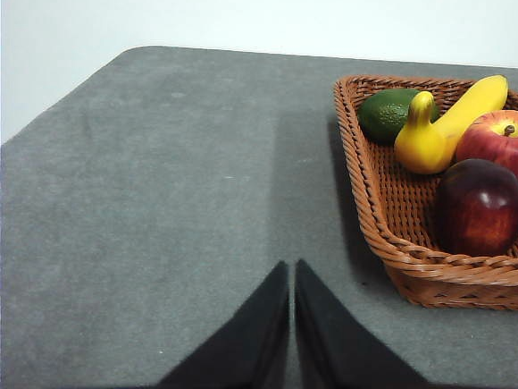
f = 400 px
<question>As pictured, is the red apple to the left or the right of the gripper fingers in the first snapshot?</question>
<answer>right</answer>
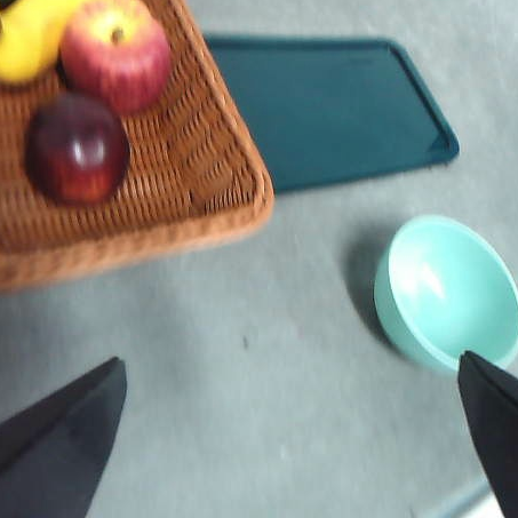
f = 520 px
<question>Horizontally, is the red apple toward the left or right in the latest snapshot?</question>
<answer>left</answer>
